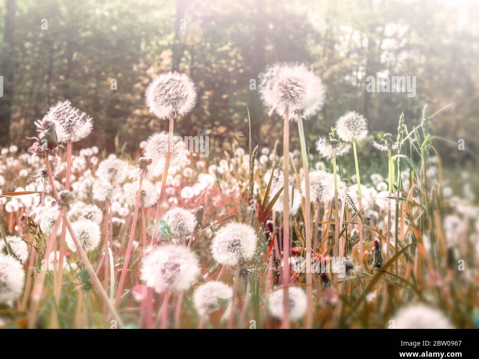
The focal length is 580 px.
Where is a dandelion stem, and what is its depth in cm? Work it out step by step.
Location: (285, 221)
Edges: (285, 328), (286, 105)
Apparent span = √((286 - 285)² + (328 - 105)²) = 223 px
Actual span ≈ 17.5 cm
Depth = focal length × actual span / apparent span = 580 × 17.5 / 223 = 45.5 cm
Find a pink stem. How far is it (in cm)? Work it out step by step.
Location: (129, 245)
Edges: (116, 309), (142, 175)
Apparent span = √((142 - 116)² + (309 - 175)²) = 136 px
Actual span ≈ 12.8 cm
Depth = focal length × actual span / apparent span = 580 × 12.8 / 136 = 54.6 cm
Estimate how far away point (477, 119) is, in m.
0.635
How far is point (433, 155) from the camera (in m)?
0.610
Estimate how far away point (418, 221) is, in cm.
57.7
